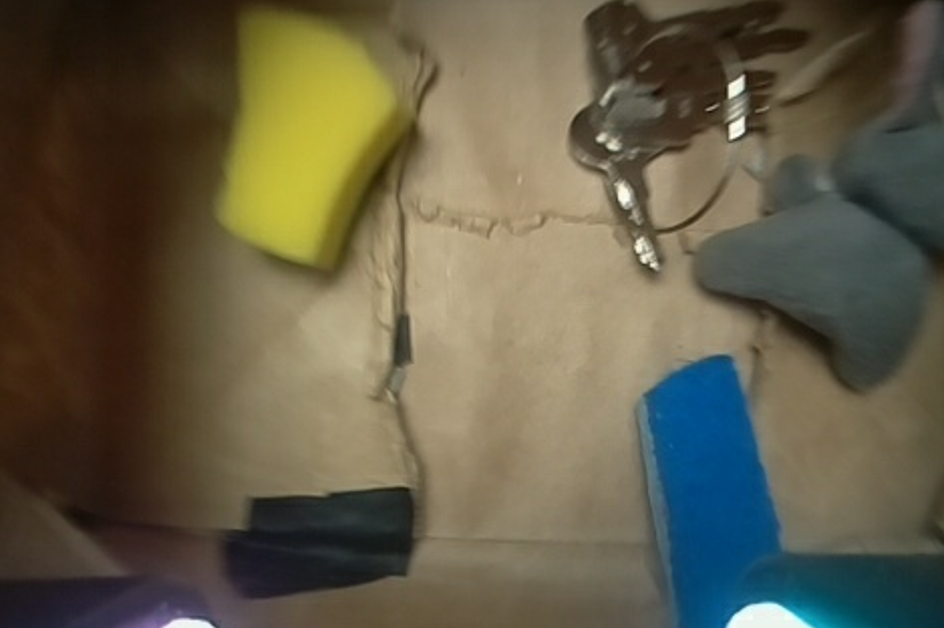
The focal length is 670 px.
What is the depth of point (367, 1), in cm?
17.9
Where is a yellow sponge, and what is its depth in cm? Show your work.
Pixel: (325, 117)
Endpoints: (304, 264), (329, 22)
Size in the image = √((329 - 304)² + (264 - 22)²) = 243 px
Real size ≈ 5.6 cm
Distance from the camera = focal length × real size / size in the image = 670 × 5.6 / 243 = 15.4 cm
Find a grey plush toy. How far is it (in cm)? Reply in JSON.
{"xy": [838, 258], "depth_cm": 15.1}
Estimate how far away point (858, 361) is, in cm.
16.4
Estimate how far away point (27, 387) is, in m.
0.171
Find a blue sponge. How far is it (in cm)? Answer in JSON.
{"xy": [709, 490], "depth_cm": 16.1}
